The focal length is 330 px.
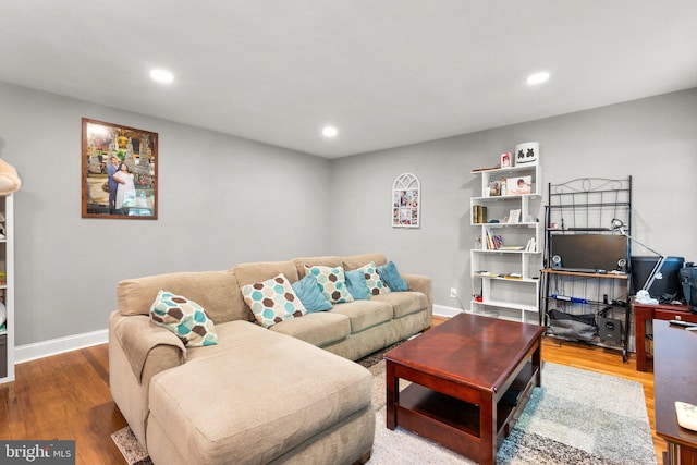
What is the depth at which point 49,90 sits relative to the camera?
3080 mm

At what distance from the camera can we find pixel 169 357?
1678mm

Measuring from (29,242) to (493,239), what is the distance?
4.85 m

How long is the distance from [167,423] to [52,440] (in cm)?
109

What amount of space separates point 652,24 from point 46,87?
481 cm

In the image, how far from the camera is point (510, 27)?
83.3 inches

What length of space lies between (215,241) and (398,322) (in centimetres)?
260

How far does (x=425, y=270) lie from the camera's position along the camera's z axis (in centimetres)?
481

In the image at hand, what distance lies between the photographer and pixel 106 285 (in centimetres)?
346

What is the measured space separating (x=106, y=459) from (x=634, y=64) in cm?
442

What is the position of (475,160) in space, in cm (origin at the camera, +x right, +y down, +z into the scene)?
(168, -95, 434)

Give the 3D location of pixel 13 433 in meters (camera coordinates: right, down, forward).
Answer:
(-1.94, 1.17, 1.89)

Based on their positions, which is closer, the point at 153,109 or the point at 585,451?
the point at 585,451

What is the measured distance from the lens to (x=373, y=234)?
545cm

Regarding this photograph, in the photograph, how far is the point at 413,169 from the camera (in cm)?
495

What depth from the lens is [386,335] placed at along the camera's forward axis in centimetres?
318

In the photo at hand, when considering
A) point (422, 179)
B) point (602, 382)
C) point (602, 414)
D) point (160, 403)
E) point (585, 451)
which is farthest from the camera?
point (422, 179)

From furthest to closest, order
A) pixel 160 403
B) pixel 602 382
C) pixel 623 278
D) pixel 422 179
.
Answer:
pixel 422 179, pixel 623 278, pixel 602 382, pixel 160 403

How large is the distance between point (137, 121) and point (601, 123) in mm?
5040

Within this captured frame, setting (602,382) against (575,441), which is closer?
(575,441)

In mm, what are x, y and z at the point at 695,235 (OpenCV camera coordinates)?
(3221, 30, 3033)

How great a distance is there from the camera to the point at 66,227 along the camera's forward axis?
3209mm
